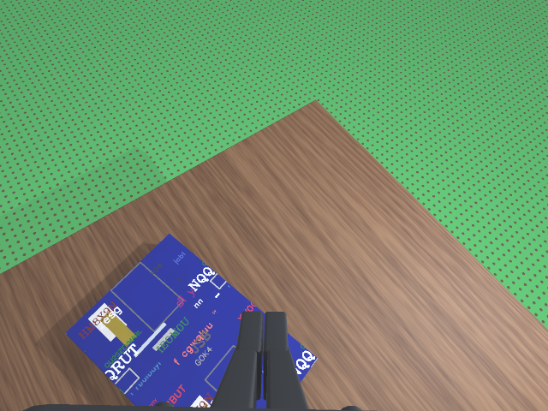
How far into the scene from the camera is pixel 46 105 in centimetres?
136.3

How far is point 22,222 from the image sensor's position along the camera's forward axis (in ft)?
3.790

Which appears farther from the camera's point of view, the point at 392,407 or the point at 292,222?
the point at 292,222

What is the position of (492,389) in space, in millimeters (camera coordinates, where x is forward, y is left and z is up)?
(428, -232, -195)

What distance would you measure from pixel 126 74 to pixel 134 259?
1.187m

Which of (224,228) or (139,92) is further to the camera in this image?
(139,92)

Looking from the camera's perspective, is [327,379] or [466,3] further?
[466,3]

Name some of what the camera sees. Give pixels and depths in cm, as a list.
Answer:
- book (170,330): 40.7 cm

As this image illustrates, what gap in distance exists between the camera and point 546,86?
5.095 ft

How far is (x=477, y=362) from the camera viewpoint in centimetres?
44.0

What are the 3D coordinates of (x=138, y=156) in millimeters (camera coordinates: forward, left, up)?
(1288, 443, 160)

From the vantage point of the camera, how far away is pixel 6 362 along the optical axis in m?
0.409

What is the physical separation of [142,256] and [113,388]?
144 millimetres

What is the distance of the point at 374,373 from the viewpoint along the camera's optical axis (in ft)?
1.404

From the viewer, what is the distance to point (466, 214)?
4.138ft

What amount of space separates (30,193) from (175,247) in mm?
987

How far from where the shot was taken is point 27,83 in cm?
140.4

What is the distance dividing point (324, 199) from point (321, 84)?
41.96 inches
